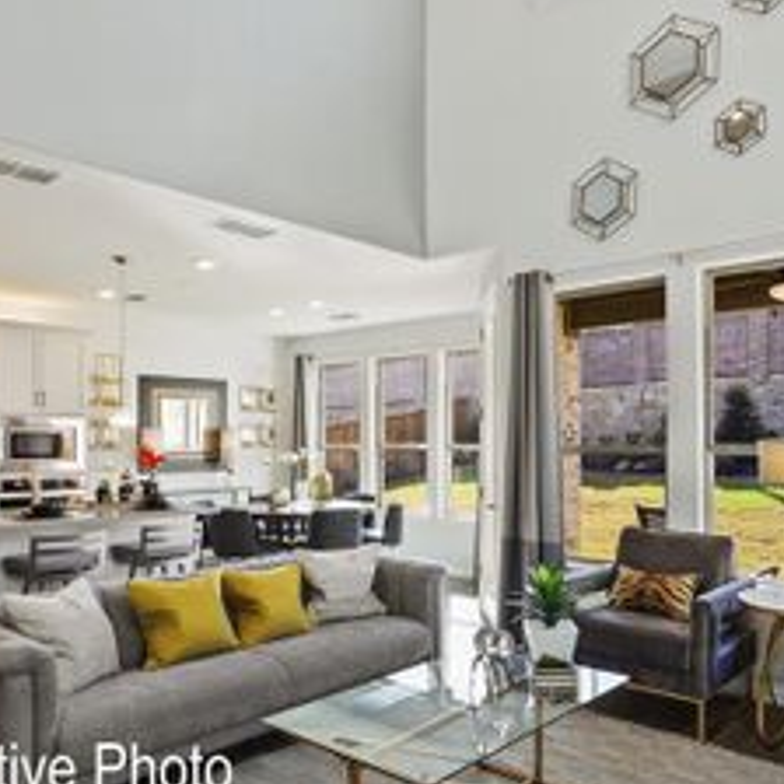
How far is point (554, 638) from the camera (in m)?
4.105
